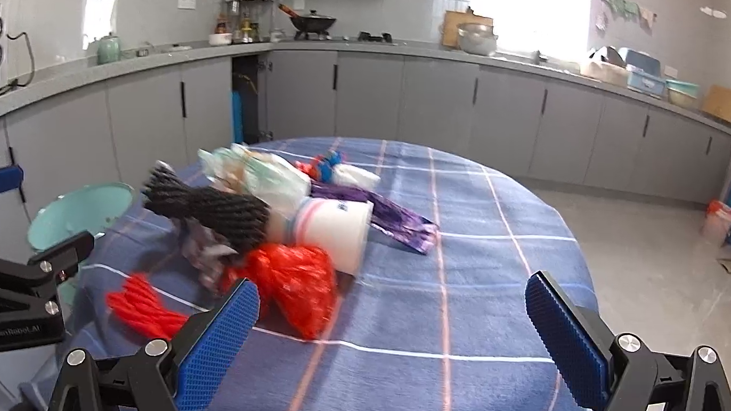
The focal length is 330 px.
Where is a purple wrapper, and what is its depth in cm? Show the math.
Pixel: (400, 223)
Endpoints: (320, 182), (436, 242)
Size in the image = √((436 − 320)² + (242 − 182)²) = 131 px
Real size ≈ 14.1 cm
Distance = focal length × real size / size in the image = 330 × 14.1 / 131 = 35.5 cm
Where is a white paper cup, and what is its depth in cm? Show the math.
Pixel: (335, 225)
Endpoints: (291, 224), (366, 239)
Size in the image = √((366 − 291)² + (239 − 224)²) = 76 px
Real size ≈ 6.4 cm
Distance = focal length × real size / size in the image = 330 × 6.4 / 76 = 27.8 cm
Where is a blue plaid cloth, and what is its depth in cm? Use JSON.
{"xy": [430, 408], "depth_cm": 16.7}
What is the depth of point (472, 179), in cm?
52.2
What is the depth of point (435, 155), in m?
0.607
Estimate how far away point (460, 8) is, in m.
2.107
